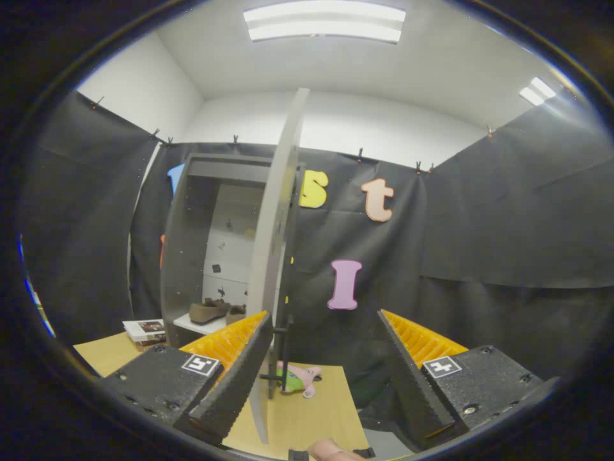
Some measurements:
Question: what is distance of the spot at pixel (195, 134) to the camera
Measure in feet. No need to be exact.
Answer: roughly 5 feet

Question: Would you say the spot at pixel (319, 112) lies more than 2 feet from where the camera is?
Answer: yes

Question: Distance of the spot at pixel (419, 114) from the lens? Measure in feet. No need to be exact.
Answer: roughly 4 feet

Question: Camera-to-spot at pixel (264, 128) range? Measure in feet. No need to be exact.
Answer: roughly 5 feet

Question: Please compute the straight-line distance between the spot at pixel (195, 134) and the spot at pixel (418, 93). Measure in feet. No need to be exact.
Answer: roughly 6 feet

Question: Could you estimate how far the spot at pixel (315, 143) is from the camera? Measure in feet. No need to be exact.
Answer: roughly 4 feet

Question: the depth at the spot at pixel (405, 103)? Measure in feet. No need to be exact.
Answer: roughly 4 feet

